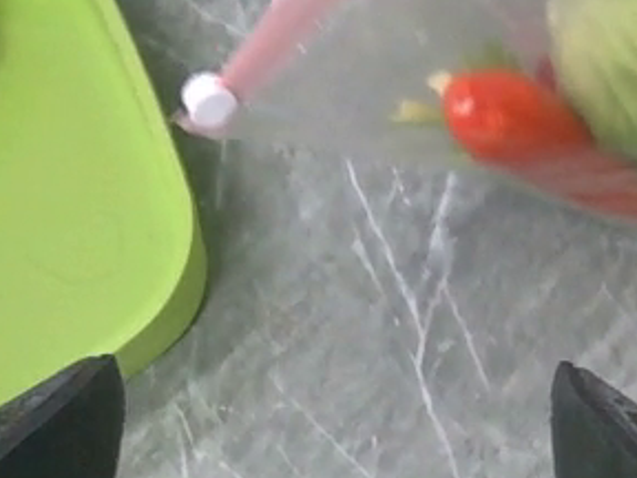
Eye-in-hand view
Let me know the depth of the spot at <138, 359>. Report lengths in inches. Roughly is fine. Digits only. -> 19
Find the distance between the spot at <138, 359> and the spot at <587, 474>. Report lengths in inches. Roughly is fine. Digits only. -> 15
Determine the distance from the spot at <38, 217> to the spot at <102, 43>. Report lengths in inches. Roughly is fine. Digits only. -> 5
